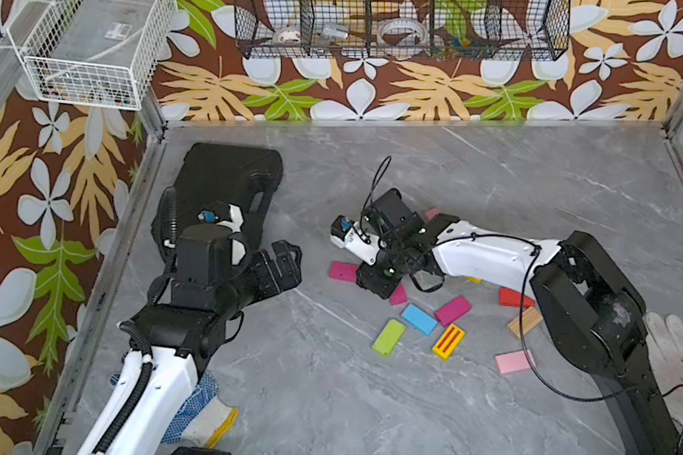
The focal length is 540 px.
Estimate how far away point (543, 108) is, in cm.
123.1
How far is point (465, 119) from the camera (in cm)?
126.6
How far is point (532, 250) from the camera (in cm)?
61.1
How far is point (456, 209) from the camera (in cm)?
111.2
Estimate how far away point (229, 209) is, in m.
0.755
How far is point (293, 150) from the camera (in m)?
1.206
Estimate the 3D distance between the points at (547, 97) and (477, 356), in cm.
60.5
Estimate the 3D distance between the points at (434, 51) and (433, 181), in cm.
29.5
